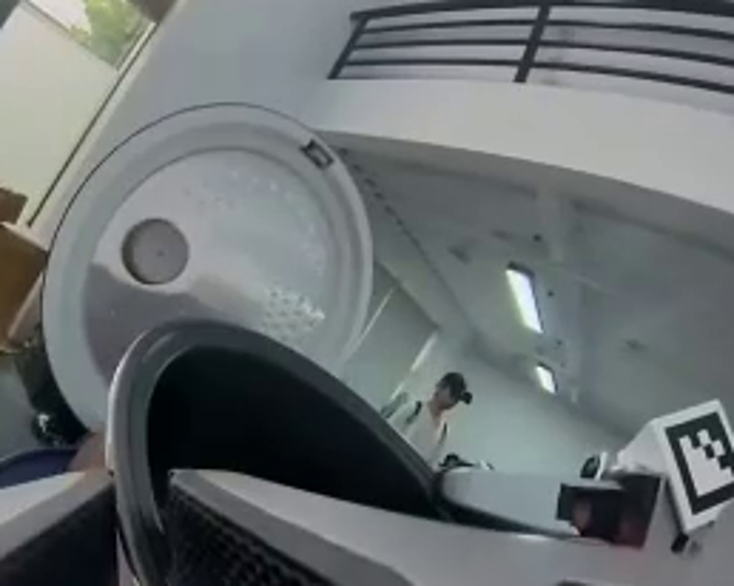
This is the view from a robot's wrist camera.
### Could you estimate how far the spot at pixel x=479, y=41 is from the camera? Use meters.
I'd say 2.853 meters.

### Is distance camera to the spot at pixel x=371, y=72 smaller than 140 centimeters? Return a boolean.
false

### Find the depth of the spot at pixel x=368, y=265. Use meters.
Depth: 0.378 meters.

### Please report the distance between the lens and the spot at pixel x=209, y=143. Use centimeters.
Roughly 25.4 centimeters.

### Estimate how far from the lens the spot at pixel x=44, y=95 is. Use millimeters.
Roughly 2015 millimeters.

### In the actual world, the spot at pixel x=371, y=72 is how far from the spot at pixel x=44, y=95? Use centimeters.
My estimate is 241.1 centimeters.

